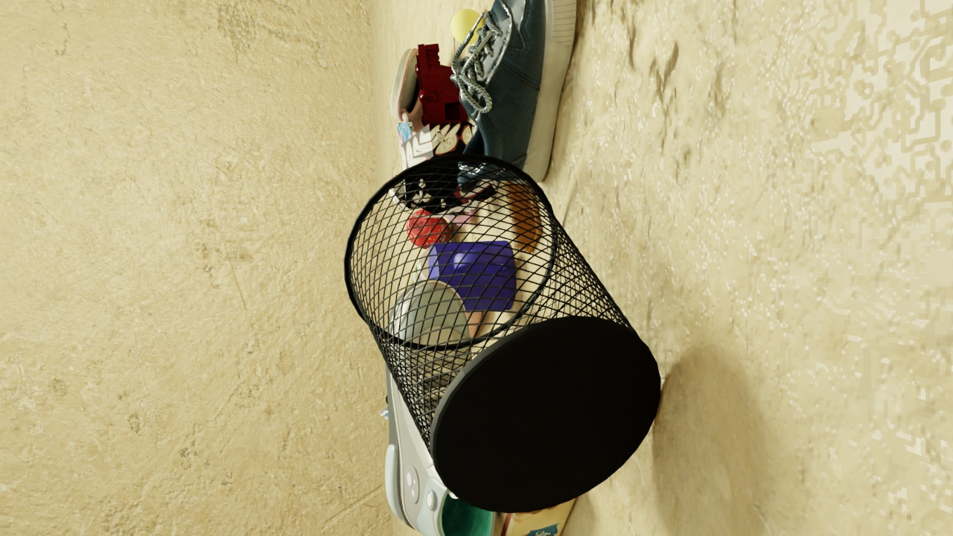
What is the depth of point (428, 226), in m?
1.02
